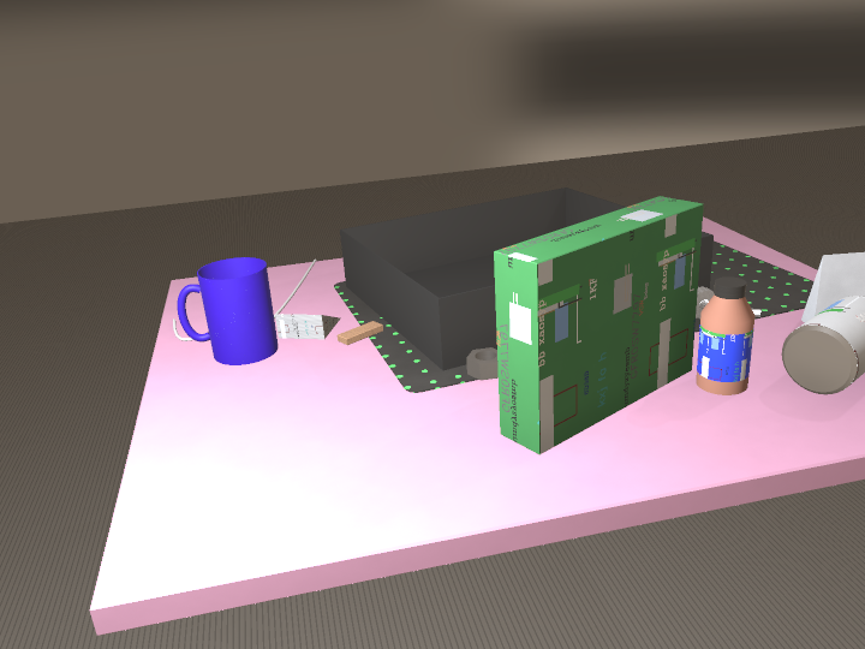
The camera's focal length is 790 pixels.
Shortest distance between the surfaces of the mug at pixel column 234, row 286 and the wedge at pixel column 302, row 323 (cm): 0.9
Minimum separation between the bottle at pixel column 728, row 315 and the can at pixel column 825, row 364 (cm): 3.2
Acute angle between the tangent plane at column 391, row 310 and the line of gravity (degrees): 0
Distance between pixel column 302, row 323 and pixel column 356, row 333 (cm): 7.3
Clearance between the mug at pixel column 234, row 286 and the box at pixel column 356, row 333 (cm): 7.5
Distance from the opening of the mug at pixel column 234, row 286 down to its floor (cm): 10.3
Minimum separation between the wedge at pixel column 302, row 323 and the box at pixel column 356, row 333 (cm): 2.3
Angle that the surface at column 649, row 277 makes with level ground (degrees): 90
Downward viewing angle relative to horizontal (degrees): 23
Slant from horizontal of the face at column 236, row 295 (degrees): 89
